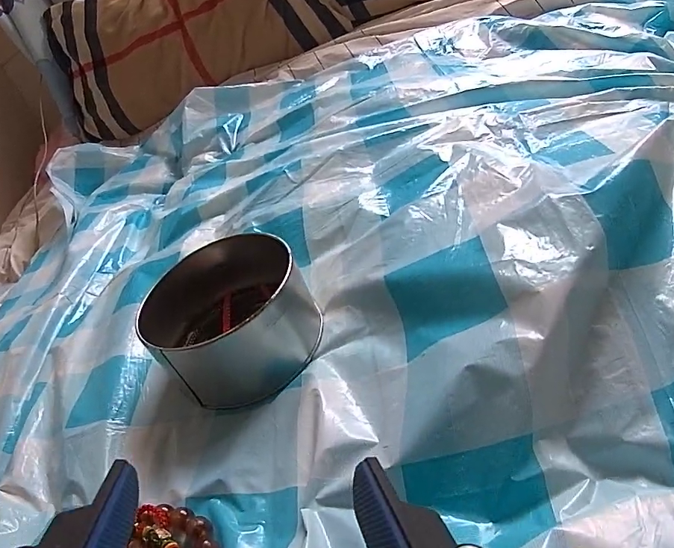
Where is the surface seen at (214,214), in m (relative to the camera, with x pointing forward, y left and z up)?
(0.418, 0.112, 0.057)

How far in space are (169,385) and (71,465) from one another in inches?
3.20

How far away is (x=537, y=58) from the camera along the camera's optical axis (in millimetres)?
460

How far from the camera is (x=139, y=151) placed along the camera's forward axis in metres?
0.79

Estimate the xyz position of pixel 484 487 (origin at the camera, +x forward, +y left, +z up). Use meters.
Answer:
(0.152, -0.058, -0.075)

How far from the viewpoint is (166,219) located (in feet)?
1.50

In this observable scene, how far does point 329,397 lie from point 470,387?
70 mm

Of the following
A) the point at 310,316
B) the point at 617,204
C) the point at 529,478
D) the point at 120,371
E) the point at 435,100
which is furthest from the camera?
the point at 435,100

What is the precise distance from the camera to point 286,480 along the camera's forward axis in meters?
0.18

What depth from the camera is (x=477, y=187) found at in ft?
0.85

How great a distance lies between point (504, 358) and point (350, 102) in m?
0.46

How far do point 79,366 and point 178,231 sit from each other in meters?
0.17

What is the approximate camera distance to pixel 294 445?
0.650 ft

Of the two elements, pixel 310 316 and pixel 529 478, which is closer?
pixel 529 478

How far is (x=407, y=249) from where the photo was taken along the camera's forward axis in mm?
255

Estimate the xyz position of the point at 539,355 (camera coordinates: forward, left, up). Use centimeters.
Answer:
(16.3, -7.9, -2.8)

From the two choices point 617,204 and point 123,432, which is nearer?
point 617,204

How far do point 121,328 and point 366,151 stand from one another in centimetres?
24.0

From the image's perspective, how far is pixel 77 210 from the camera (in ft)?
2.05

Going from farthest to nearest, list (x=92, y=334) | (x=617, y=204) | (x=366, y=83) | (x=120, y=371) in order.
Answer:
(x=366, y=83), (x=92, y=334), (x=120, y=371), (x=617, y=204)

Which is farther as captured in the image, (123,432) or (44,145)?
(44,145)

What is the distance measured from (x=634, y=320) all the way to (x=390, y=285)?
126 mm

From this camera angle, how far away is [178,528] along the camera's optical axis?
0.554 feet
